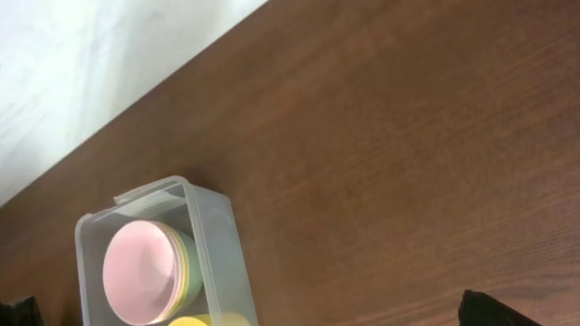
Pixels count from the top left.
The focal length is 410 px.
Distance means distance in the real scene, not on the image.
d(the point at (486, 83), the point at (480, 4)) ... 8.0 cm
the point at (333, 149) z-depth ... 46.1 cm
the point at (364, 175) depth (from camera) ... 44.2 cm
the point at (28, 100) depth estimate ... 52.1 cm
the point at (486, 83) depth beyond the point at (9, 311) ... 33.0 cm
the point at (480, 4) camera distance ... 42.2 cm
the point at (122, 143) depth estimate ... 61.2 cm
